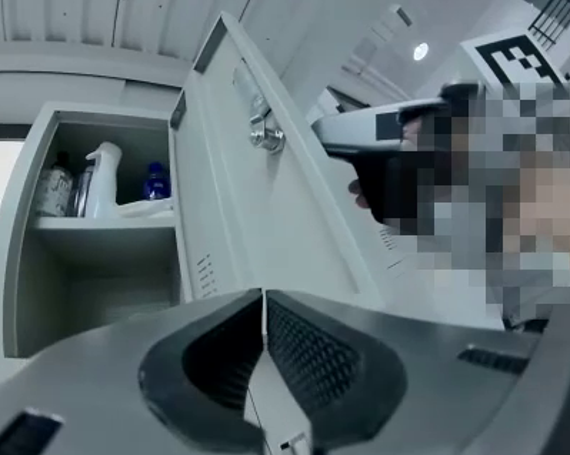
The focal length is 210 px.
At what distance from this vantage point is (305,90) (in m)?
1.354

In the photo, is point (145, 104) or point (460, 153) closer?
point (460, 153)

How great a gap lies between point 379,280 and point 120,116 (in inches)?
20.18

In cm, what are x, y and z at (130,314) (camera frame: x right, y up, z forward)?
(-43.1, -27.0, 53.1)

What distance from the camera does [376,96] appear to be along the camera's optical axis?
464.0cm

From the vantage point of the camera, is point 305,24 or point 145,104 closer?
point 145,104

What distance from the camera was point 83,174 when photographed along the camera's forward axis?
34.2 centimetres

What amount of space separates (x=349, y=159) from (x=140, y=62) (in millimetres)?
1418

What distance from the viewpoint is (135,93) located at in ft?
2.933

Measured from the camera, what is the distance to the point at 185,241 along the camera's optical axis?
30.7 centimetres

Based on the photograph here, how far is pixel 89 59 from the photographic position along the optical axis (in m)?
0.651

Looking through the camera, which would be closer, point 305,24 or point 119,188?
point 119,188

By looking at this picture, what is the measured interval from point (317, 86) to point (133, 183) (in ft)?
4.612

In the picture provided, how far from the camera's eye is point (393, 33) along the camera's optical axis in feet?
10.901

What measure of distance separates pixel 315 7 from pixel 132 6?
115.7 cm

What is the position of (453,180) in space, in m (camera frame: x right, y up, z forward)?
(0.097, 0.023, 0.107)

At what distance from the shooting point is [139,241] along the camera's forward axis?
37.1 cm

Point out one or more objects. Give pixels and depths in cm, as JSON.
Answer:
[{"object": "blue container", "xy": [157, 180], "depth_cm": 49.1}, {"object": "white spray bottle", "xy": [102, 177], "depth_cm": 33.6}]
